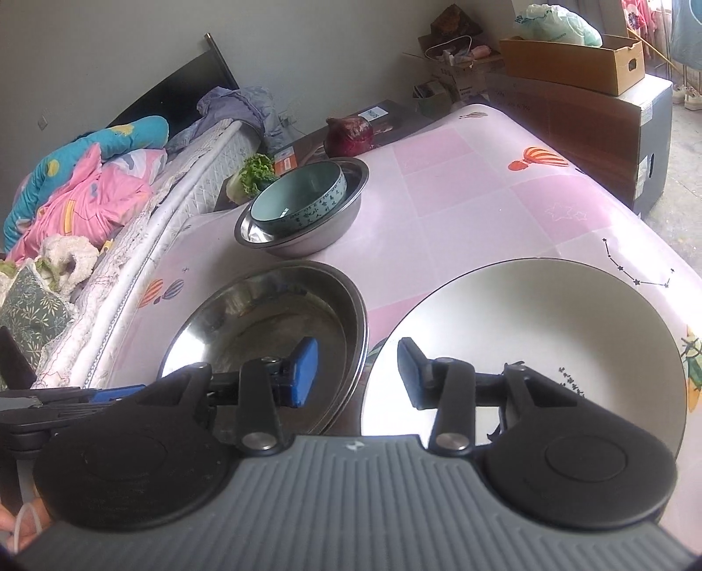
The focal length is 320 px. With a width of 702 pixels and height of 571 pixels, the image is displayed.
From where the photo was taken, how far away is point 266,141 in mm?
1640

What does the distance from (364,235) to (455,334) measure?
17.4cm

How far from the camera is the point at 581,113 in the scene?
64.2 cm

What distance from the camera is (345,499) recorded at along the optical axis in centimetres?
4.2

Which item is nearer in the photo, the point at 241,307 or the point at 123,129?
the point at 241,307

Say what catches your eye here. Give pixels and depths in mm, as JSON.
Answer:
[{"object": "steel plates", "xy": [272, 325], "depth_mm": 291}]

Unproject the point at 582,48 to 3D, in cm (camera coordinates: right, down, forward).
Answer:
(54.5, -52.9, 51.1)

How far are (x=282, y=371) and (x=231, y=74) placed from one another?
1.910m

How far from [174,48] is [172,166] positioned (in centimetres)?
99.3

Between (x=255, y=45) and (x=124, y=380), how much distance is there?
5.829 feet

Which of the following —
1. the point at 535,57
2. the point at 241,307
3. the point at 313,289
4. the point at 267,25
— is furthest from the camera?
the point at 267,25

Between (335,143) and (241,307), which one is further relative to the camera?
(335,143)

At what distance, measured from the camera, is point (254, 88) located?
145.1 cm

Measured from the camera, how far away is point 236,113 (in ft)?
4.400

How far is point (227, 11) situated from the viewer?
1.271 m

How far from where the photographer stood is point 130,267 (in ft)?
1.864

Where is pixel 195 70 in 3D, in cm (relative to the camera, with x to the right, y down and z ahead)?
(-89.6, -110.0, 142.7)

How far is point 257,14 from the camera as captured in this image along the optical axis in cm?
131.8
